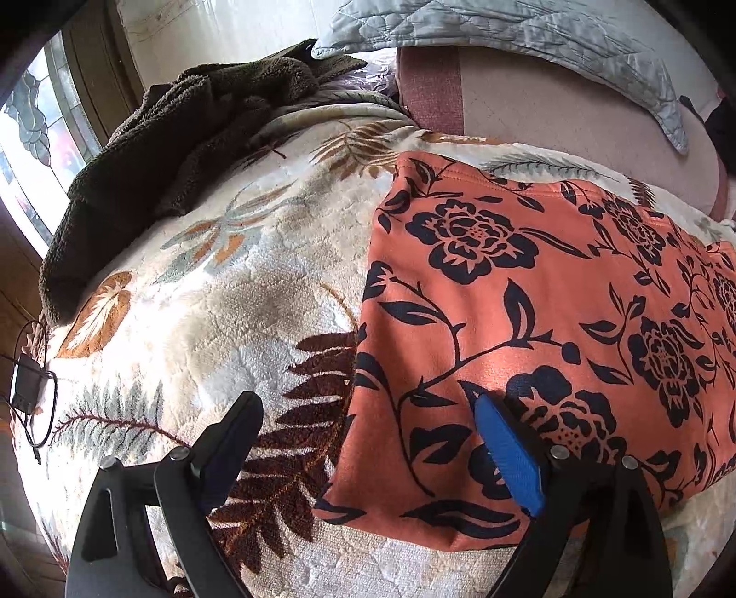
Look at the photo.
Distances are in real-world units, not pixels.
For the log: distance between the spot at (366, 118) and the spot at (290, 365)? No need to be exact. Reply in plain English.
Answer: The segment joining the spot at (366, 118) and the spot at (290, 365) has a length of 38 cm.
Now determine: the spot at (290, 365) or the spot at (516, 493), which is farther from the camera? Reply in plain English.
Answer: Of the spot at (290, 365) and the spot at (516, 493), the camera is farther from the spot at (290, 365).
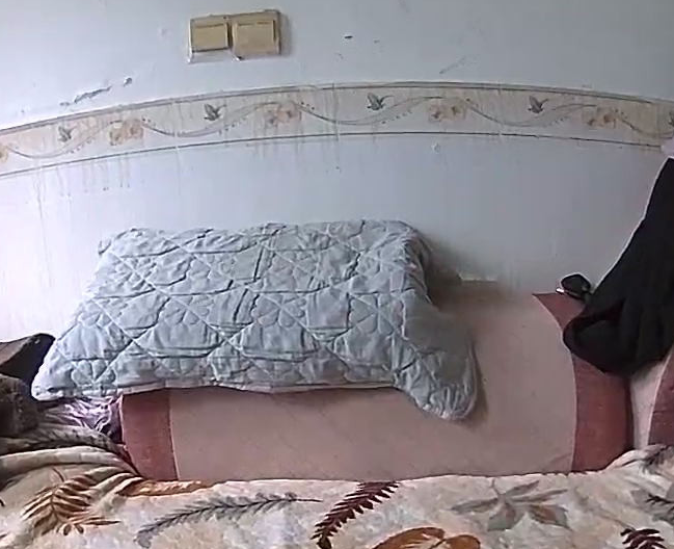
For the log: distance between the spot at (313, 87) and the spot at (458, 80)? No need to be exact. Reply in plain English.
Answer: The segment joining the spot at (313, 87) and the spot at (458, 80) has a length of 27 cm.
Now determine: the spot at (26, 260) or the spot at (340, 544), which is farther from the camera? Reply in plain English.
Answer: Of the spot at (26, 260) and the spot at (340, 544), the camera is farther from the spot at (26, 260).
